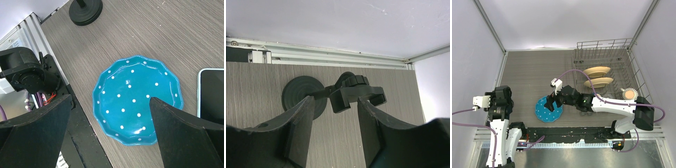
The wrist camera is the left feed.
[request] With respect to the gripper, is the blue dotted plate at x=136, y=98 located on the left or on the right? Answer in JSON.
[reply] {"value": "right"}
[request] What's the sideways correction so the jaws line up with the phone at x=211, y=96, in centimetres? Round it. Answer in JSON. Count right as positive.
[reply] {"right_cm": 20}
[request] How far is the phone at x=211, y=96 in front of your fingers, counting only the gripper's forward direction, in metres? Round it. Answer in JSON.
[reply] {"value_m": 0.07}
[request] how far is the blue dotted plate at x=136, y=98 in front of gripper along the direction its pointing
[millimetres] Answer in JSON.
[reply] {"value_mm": 92}
